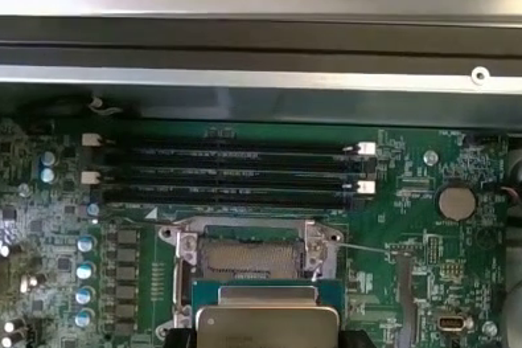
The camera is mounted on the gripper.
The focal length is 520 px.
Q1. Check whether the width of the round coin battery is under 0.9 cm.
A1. no

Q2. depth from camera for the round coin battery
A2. approx. 28.6 cm

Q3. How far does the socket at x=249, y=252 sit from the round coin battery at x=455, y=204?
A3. approx. 11.7 cm

